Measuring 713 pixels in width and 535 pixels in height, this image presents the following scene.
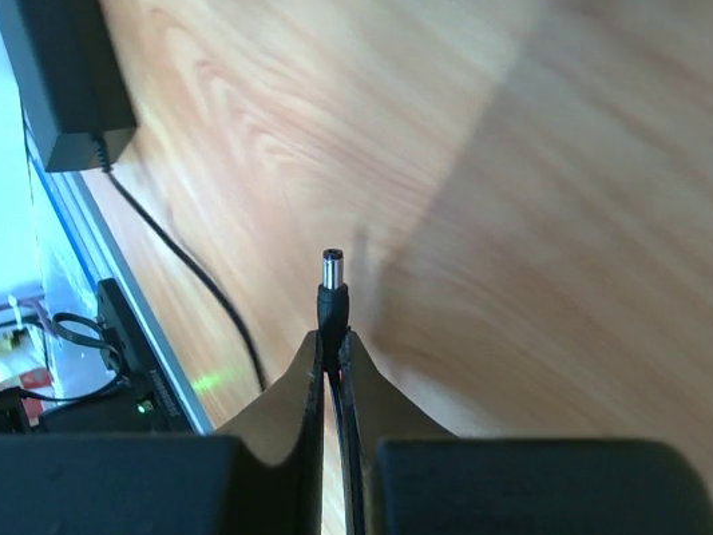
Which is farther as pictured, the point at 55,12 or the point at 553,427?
the point at 55,12

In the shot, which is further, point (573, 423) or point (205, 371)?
point (205, 371)

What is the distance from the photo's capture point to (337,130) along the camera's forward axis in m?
0.138

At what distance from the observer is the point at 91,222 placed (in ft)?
1.181

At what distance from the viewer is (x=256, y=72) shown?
0.161 meters

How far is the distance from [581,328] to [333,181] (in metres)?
0.076

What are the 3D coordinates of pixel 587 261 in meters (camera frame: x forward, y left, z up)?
(0.095, -0.042, 0.001)

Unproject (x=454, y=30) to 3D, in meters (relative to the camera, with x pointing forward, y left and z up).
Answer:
(0.104, -0.019, 0.047)

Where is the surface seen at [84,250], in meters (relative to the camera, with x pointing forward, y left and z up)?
(0.387, 0.207, 0.013)

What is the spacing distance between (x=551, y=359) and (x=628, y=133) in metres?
0.046

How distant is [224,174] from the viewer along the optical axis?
19.4 centimetres

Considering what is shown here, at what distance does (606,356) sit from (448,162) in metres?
0.050

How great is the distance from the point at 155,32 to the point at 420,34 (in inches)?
5.70

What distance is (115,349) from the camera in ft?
1.098

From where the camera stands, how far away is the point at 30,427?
0.276 m

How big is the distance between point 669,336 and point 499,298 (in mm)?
33

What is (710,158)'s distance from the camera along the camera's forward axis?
7.7 cm

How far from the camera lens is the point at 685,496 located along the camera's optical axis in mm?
33

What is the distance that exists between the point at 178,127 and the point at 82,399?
18.3cm

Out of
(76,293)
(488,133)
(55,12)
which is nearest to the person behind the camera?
(488,133)

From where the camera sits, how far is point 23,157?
471 mm

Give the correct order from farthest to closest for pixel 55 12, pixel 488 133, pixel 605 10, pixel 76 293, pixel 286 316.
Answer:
1. pixel 76 293
2. pixel 55 12
3. pixel 286 316
4. pixel 488 133
5. pixel 605 10

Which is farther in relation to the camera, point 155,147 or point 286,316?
point 155,147
